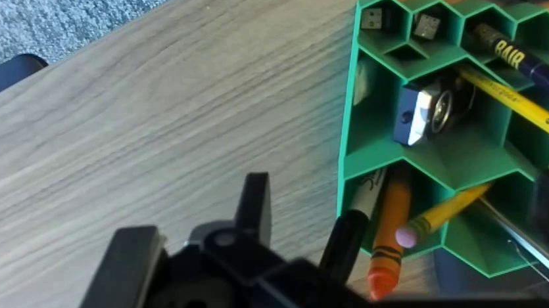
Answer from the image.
The estimated depth of the point at 108,217 from the camera is 36 cm.
Out of the point at 60,107 and the point at 21,242, the one further from the camera is the point at 21,242.
Seen from the camera, of the point at 68,140 and the point at 47,4 the further one is the point at 47,4.
